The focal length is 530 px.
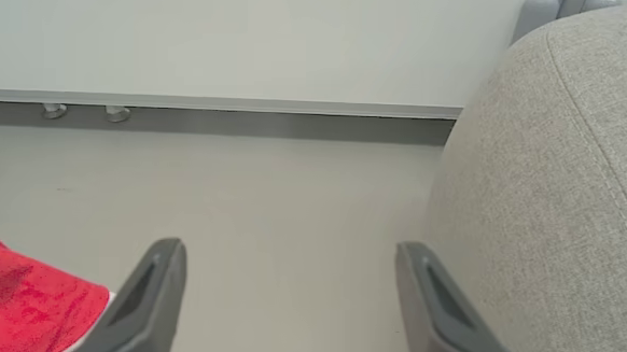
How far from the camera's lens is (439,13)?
640 millimetres

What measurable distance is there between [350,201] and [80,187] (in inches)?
14.46

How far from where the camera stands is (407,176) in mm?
732

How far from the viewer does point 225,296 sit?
22.82 inches

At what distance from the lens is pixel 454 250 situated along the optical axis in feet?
1.21

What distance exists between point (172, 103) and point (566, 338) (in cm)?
61.6

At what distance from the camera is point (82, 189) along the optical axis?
0.70 meters

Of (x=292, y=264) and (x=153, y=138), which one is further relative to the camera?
(x=153, y=138)

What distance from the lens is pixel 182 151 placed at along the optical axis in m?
0.76

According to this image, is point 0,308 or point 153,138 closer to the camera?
point 0,308

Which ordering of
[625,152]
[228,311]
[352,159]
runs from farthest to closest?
1. [352,159]
2. [228,311]
3. [625,152]

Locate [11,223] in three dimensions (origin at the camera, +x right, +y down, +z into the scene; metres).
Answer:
(-0.391, 0.061, 0.649)

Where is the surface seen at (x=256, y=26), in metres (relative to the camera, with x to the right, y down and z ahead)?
(-0.070, -0.182, 0.657)

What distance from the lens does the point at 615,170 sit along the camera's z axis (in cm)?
26.0

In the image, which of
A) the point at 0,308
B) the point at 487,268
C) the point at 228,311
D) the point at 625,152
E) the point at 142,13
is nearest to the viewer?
the point at 0,308

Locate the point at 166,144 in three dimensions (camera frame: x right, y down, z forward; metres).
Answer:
(-0.218, -0.045, 0.771)

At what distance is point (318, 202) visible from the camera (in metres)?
0.69

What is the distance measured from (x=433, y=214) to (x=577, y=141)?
7.10 inches

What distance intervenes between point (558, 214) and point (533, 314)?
5.1 centimetres

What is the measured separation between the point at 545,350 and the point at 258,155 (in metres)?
0.56

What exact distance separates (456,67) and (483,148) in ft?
1.17

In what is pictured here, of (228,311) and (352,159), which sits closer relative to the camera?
(228,311)

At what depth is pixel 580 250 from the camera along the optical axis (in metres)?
0.25
